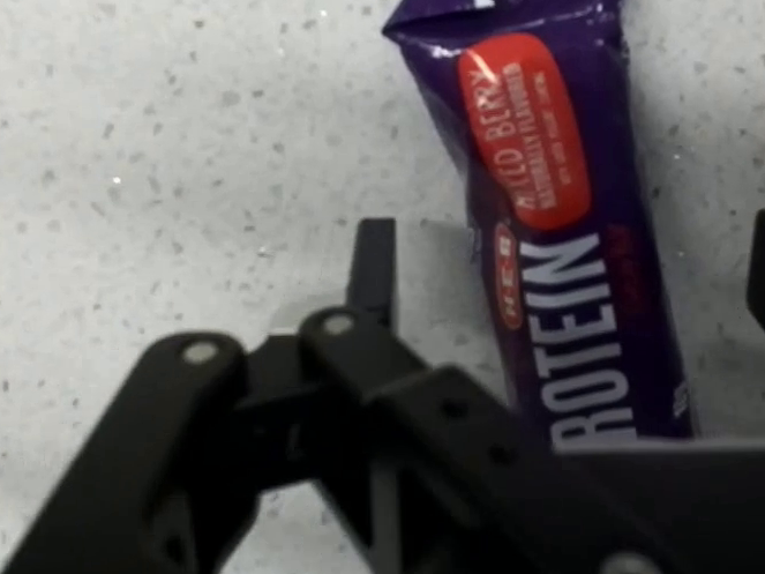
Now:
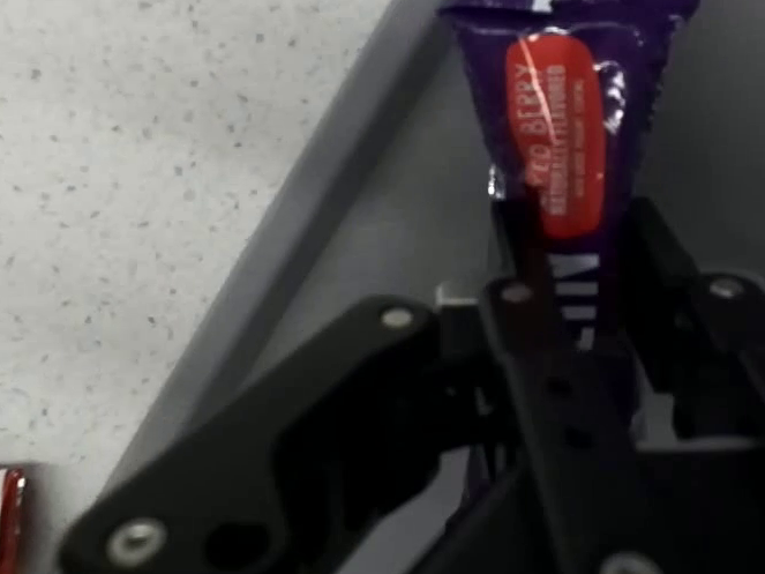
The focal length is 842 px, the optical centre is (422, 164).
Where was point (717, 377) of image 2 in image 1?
on the gripper
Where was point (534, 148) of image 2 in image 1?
moved
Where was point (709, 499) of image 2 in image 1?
on the gripper
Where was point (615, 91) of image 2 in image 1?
moved
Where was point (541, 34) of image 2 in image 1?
moved
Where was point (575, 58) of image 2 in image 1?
moved
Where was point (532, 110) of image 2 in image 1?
moved
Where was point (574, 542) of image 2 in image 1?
on the gripper
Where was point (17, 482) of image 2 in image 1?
out of view
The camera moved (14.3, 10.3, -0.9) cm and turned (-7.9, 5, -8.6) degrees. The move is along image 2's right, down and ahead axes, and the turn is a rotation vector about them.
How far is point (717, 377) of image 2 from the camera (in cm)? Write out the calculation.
Same point in image 1: it moves with the camera, so can't triangulate
Estimated depth: about 11.2 cm
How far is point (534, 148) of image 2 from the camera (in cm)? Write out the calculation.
Same point in image 1: it moved, so can't triangulate
Estimated depth: about 14.7 cm
